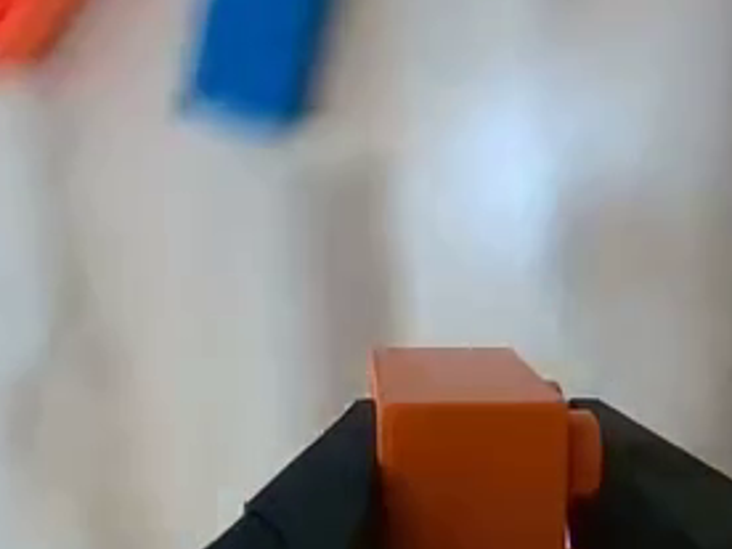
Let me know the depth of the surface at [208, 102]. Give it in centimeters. 25
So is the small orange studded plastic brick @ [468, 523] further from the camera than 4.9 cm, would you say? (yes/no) Yes
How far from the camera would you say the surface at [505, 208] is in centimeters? 24
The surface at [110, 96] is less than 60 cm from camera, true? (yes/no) Yes
